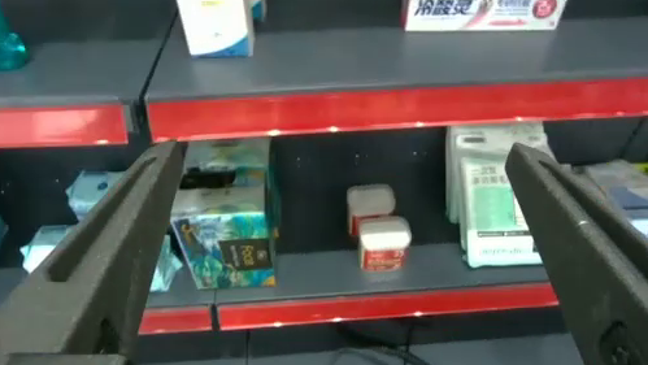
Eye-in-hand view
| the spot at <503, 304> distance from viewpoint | 746 millimeters |
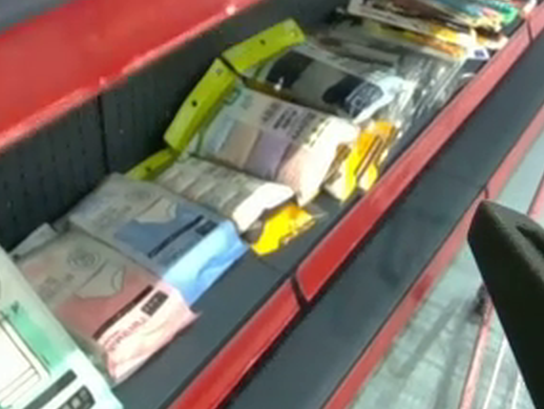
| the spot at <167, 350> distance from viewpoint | 634 millimeters |
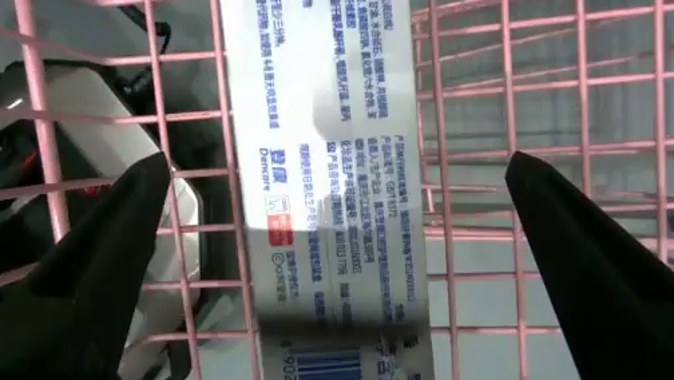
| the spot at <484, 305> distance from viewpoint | 758 millimeters |
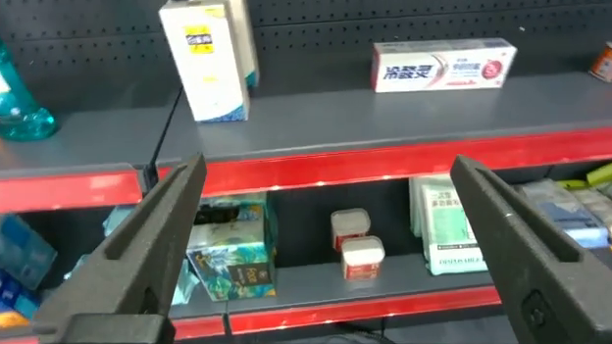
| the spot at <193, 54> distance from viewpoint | 375 millimeters |
